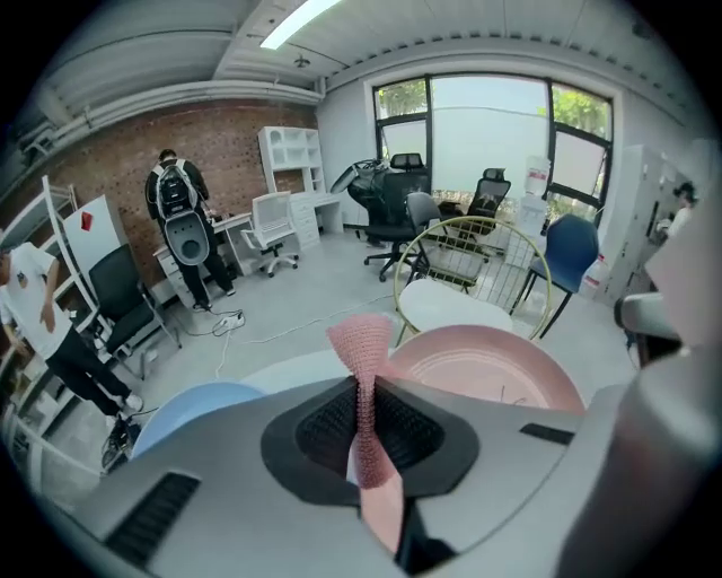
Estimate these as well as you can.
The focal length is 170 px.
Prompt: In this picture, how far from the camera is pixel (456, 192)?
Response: Looks like 2140 millimeters.

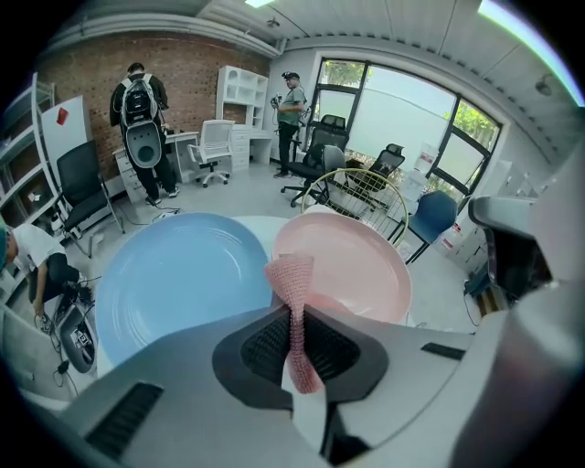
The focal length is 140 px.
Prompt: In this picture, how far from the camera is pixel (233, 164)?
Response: Looks like 2180 millimeters.

